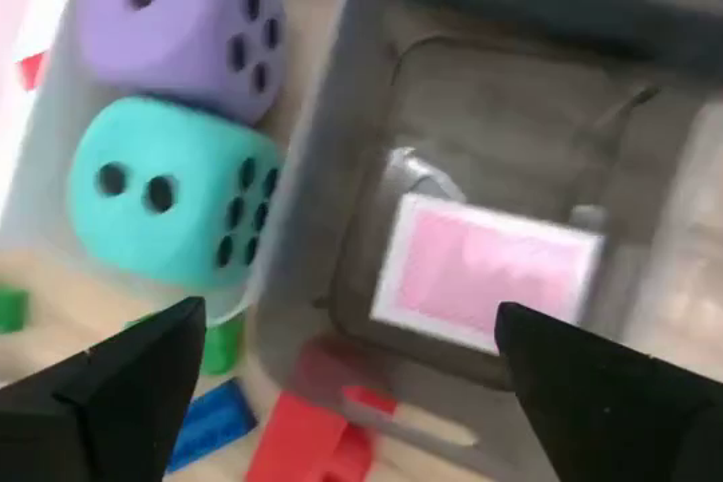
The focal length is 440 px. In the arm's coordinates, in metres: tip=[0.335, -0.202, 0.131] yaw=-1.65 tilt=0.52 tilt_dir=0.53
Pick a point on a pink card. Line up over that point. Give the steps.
Pink card: at (488, 273)
Spot straight below the gripper: (404, 292)
Gap right in the image ~ 0.039 m
Gap up in the image ~ 0.009 m
Image right, in the arm's axes = (cos(yaw), sin(yaw)) = (cos(-1.65), sin(-1.65)) = (-0.079, -0.997)
Image up, in the arm's axes = (-sin(yaw), cos(yaw)) = (0.997, -0.079)
Move = gap right * image right + gap up * image up = 0.039 * (-0.079, -0.997) + 0.009 * (0.997, -0.079) = (0.006, -0.040) m
Goal = tip + move = (0.335, -0.202) + (0.006, -0.040) = (0.341, -0.242) m
Length of the move = sqrt(0.006**2 + (-0.040)**2) = 0.040 m
Lined up already (within 0.02 m)? 0.040 >= 0.02, so no
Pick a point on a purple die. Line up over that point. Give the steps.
Purple die: at (185, 48)
Spot straight below the gripper: (404, 292)
Gap right in the image ~ -0.085 m
Gap up in the image ~ 0.107 m
Image right, in the arm's axes = (cos(yaw), sin(yaw)) = (cos(-1.65), sin(-1.65)) = (-0.079, -0.997)
Image up, in the arm's axes = (-sin(yaw), cos(yaw)) = (0.997, -0.079)
Move = gap right * image right + gap up * image up = -0.085 * (-0.079, -0.997) + 0.107 * (0.997, -0.079) = (0.113, 0.076) m
Goal = tip + move = (0.335, -0.202) + (0.113, 0.076) = (0.448, -0.126) m
Length of the move = sqrt(0.113**2 + 0.076**2) = 0.136 m
Lined up already (within 0.02 m)? 0.136 >= 0.02, so no
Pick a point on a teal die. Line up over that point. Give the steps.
Teal die: at (164, 188)
Spot straight below the gripper: (404, 292)
Gap right in the image ~ -0.097 m
Gap up in the image ~ 0.046 m
Image right, in the arm's axes = (cos(yaw), sin(yaw)) = (cos(-1.65), sin(-1.65)) = (-0.079, -0.997)
Image up, in the arm's axes = (-sin(yaw), cos(yaw)) = (0.997, -0.079)
Move = gap right * image right + gap up * image up = -0.097 * (-0.079, -0.997) + 0.046 * (0.997, -0.079) = (0.054, 0.093) m
Goal = tip + move = (0.335, -0.202) + (0.054, 0.093) = (0.389, -0.109) m
Length of the move = sqrt(0.054**2 + 0.093**2) = 0.108 m
Lined up already (within 0.02 m)? 0.108 >= 0.02, so no
